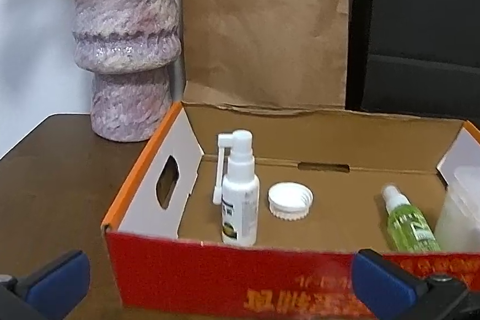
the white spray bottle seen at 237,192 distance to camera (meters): 0.309
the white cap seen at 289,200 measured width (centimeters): 4.2
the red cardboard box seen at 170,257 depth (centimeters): 24.1
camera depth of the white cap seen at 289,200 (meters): 0.374
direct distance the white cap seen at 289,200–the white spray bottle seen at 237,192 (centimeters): 8.4
